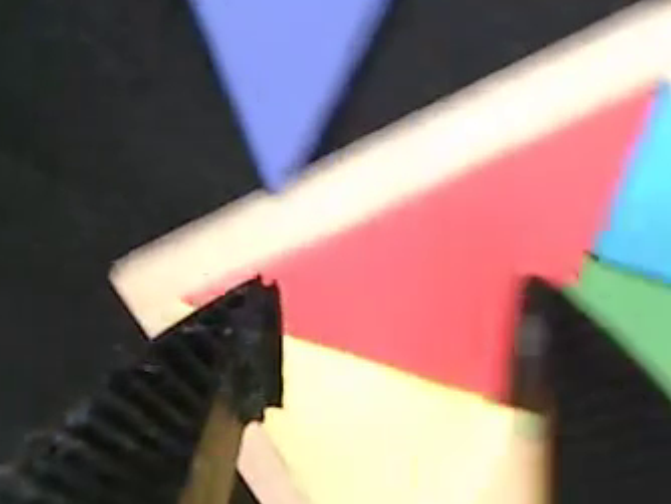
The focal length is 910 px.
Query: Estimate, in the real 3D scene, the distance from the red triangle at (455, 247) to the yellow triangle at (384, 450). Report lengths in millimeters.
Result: Straight line: 50 millimeters.
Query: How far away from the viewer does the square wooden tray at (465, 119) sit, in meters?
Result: The camera is 0.168 meters from the square wooden tray at (465, 119).
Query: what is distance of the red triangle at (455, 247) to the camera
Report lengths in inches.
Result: 7.1 inches, roughly.
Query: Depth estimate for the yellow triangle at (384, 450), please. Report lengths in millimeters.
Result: Roughly 201 millimeters from the viewpoint.
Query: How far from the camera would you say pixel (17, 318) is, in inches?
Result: Looks like 7.6 inches.
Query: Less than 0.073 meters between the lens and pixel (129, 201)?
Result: No
